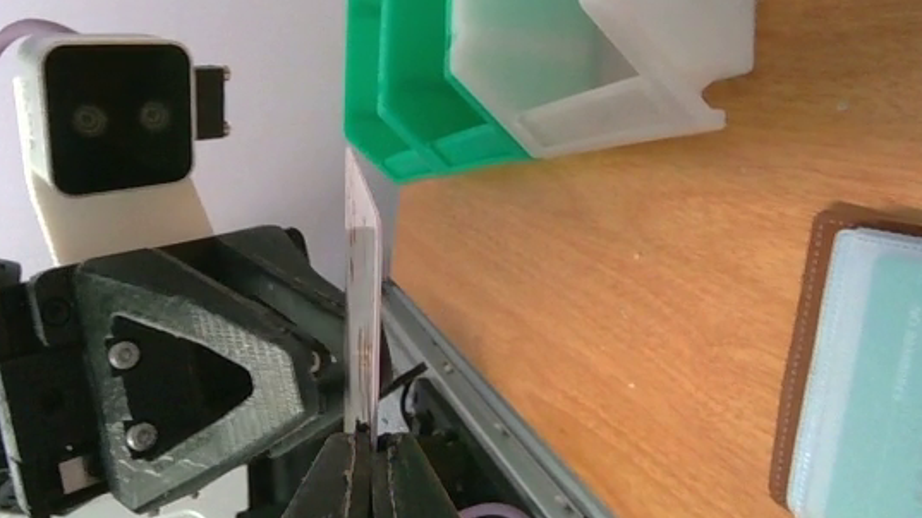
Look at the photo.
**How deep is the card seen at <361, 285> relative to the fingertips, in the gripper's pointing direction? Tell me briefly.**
About 0.7 cm, forward only.

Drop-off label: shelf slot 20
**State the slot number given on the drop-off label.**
The drop-off label gives slot 20.

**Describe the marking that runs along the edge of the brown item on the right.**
A line of stitching

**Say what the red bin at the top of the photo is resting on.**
The bin is green and white, not red; it's on a wooden surface

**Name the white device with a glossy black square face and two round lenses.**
A camera

